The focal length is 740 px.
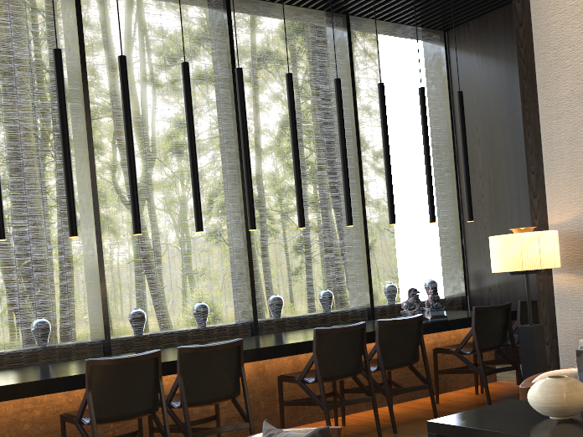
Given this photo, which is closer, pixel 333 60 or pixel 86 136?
pixel 86 136

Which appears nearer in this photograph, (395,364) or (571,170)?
(571,170)

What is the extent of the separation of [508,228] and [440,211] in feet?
3.25

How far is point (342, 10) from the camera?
26.4 ft

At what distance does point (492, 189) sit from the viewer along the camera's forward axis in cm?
854

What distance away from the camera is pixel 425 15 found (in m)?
8.49

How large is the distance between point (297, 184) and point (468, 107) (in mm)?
3533

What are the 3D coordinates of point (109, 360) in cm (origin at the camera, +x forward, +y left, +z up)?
(410, 103, -80)

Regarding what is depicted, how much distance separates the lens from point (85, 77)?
20.9 ft

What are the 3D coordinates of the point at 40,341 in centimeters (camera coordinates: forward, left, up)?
(599, 206, -101)

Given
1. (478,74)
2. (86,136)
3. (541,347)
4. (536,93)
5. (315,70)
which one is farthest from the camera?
(315,70)

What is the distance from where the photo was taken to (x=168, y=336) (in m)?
6.60

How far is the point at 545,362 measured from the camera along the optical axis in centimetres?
420

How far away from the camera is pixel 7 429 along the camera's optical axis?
4505 millimetres

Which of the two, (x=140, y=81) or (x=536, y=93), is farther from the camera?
(x=140, y=81)

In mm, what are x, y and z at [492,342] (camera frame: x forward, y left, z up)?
(6101, -1659, -1029)

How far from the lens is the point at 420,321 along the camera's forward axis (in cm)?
562

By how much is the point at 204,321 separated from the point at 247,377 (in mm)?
1376

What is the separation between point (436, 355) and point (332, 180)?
240cm

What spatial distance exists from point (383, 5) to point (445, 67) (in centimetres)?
143

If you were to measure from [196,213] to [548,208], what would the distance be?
8.08 ft

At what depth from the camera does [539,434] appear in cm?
271

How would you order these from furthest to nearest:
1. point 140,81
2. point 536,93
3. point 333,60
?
1. point 333,60
2. point 140,81
3. point 536,93
